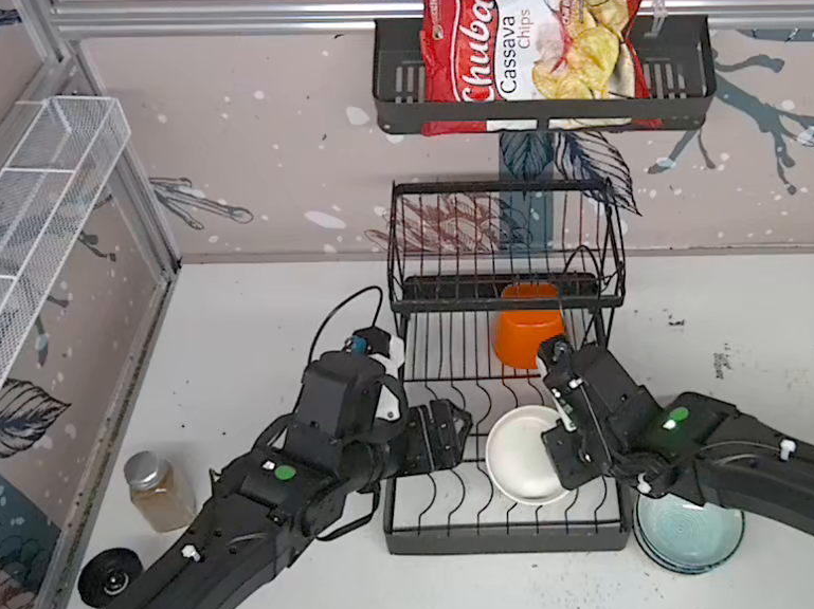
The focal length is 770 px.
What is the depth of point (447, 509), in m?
0.935
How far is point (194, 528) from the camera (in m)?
0.536
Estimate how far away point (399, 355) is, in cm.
76.2
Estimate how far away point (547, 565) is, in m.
0.904
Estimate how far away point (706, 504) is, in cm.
61.2
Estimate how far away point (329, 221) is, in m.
1.227
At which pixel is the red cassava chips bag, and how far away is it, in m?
(501, 55), 0.885 m
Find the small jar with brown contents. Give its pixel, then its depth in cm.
(160, 493), 87.8 cm
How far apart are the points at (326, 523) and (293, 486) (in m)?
0.047
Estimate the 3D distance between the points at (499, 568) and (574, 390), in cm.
33.6
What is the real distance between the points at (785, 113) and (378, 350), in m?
0.714
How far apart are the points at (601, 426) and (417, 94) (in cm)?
50.4
